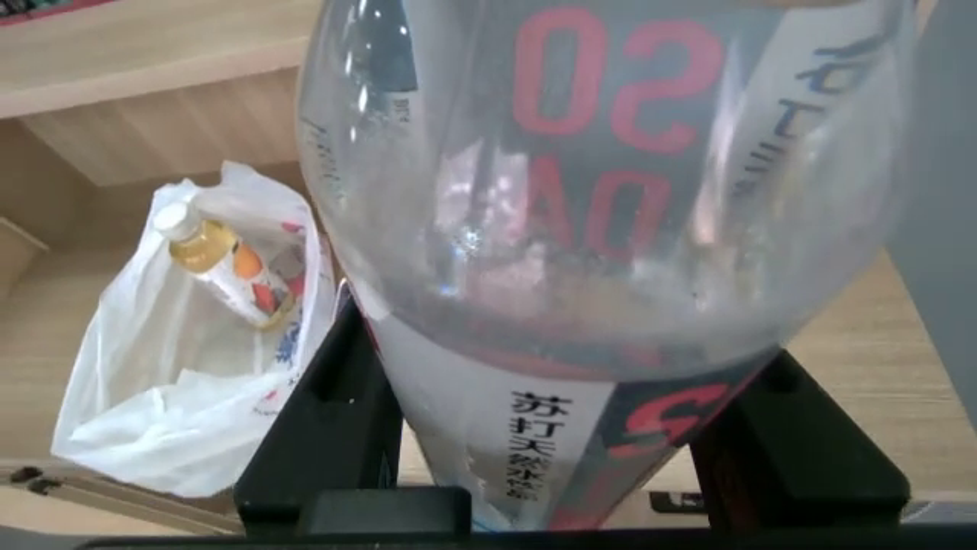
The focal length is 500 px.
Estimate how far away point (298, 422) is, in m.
0.077
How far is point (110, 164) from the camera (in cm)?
83.3
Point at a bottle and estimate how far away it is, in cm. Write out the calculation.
Pixel: (211, 252)
Edges: (160, 209), (286, 315)
Size in pixels = √((286 - 160)² + (315 - 209)²) = 165 px
Physical size ≈ 18.5 cm
Distance from the camera = focal length · physical size / size in pixels = 500 · 18.5 / 165 = 56.1 cm
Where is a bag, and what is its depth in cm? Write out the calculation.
Pixel: (185, 379)
Edges: (126, 481), (281, 185)
Size in pixels = √((281 - 126)² + (481 - 185)²) = 334 px
Physical size ≈ 33.1 cm
Distance from the camera = focal length · physical size / size in pixels = 500 · 33.1 / 334 = 49.6 cm
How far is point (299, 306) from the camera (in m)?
0.616
